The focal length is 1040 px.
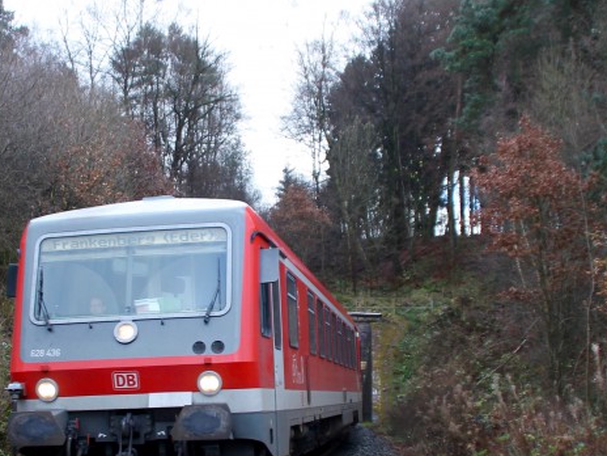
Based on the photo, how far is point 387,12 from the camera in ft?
147

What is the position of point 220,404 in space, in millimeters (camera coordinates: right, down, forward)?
(-699, 1480, 8654)

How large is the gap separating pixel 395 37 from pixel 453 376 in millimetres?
25050

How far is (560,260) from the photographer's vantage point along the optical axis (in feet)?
61.7

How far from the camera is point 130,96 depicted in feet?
108

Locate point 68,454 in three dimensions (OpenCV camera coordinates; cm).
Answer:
(-202, 194, 875)

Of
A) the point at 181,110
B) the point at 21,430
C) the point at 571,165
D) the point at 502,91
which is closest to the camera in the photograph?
the point at 21,430

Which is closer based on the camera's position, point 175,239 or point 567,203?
point 175,239

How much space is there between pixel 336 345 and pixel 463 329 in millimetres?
15216

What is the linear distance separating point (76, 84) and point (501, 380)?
11.8 meters

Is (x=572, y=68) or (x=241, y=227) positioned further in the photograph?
(x=572, y=68)

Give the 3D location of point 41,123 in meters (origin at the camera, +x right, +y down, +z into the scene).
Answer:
(-5.32, -2.11, 20.74)

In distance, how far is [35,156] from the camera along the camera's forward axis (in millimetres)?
20586

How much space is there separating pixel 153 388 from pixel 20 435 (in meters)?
1.23

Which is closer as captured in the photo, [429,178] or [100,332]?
[100,332]

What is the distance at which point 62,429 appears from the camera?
8734 mm

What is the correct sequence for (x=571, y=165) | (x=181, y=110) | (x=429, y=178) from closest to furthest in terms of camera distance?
(x=571, y=165) → (x=181, y=110) → (x=429, y=178)

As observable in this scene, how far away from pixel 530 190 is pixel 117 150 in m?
9.35

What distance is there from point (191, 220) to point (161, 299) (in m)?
0.76

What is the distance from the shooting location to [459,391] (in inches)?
612

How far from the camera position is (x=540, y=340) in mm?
21620

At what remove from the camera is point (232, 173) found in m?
40.9

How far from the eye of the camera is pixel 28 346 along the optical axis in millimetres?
9172
